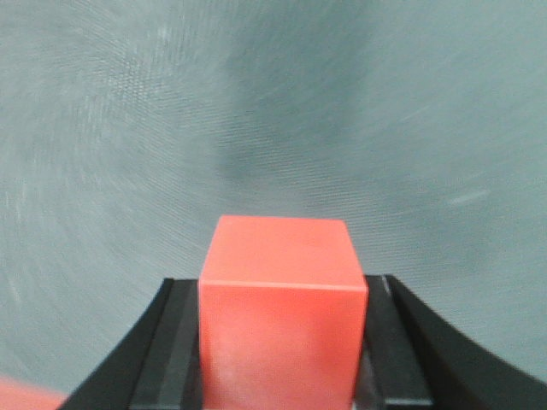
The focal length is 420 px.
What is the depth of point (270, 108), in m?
0.194
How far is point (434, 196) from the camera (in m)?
0.190
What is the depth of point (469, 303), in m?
0.191
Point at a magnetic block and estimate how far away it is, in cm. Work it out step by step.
Position in the image: (284, 290)
Endpoints: (199, 313), (364, 313)
Span in the image = 364 − 199 = 165 px
Real span ≈ 3.5 cm
Distance from the camera = focal length × real span ÷ span in the image = 420 × 3.5 ÷ 165 = 8.9 cm
